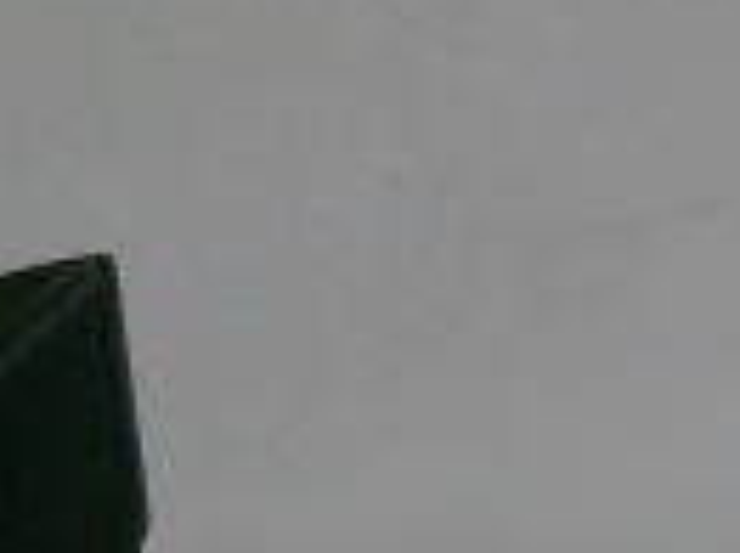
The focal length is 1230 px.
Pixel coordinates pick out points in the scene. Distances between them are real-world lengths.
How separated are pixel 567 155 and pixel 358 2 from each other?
72 millimetres

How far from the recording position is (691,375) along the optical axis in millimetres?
236

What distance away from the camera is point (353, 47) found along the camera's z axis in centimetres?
30.5

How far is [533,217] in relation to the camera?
266 millimetres

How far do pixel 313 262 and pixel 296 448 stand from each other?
0.152 ft

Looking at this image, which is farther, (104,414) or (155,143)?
(155,143)

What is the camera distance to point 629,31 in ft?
1.056

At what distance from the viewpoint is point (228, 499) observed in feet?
0.694

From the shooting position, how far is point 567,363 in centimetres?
23.6

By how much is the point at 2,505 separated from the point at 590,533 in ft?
0.484

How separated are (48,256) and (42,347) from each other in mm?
172

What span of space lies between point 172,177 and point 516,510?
0.104 m

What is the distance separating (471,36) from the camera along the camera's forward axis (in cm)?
31.2

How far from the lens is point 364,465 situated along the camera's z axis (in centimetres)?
21.7

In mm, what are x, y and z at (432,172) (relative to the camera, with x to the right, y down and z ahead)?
(14, -23, 274)

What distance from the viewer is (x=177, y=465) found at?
0.708ft

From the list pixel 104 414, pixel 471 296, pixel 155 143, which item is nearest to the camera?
pixel 104 414

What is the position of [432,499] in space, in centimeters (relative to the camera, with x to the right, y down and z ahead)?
(1.1, 3.8, 21.4)

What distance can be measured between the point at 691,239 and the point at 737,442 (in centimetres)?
5.6

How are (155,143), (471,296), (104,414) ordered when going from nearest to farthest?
(104,414) → (471,296) → (155,143)

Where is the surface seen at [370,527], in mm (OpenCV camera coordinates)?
(1, 42, 209)
